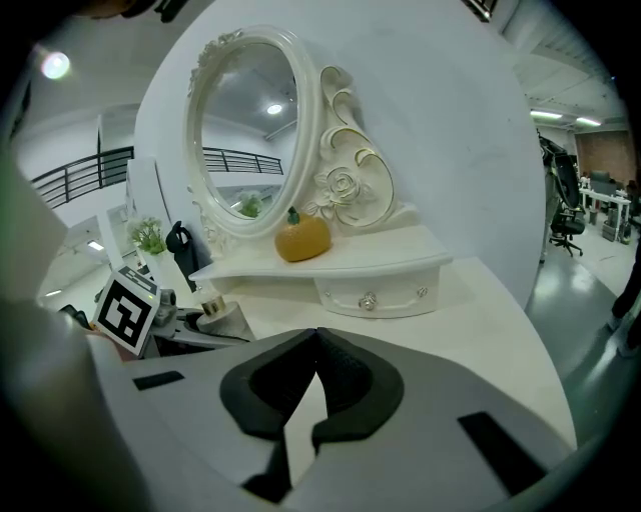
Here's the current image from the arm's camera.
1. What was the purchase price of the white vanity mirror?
The price of the mirror cannot be determined from the photo.
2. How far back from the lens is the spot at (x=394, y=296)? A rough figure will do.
170 mm.
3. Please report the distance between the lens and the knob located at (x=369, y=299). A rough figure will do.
176 mm.
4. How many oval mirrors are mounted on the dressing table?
One mirror.
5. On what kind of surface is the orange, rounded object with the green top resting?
It is resting on the white raised shelf of a dressing table, above a small drawer.
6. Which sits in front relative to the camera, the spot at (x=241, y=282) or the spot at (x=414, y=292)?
The spot at (x=414, y=292).
